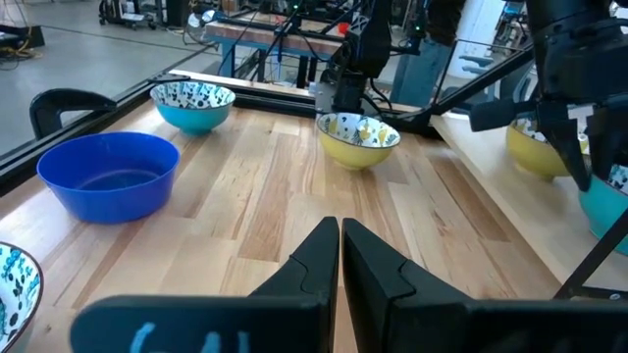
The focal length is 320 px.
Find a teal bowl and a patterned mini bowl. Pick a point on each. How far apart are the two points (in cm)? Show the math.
Teal bowl: pixel (199, 99), depth ≈ 52.5 cm
Patterned mini bowl: pixel (535, 156), depth ≈ 39.8 cm
Difference in the image plane ≈ 48.1 cm
Depth difference = 52.5 - 39.8 = 12.7 cm
Total distance = sqrt(difference in the image plane^2 + depth difference^2) = sqrt(48.1^2 + 12.7^2) = 49.7 cm
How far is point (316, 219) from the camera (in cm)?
34.9
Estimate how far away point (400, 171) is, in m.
0.478
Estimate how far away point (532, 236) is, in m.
0.309
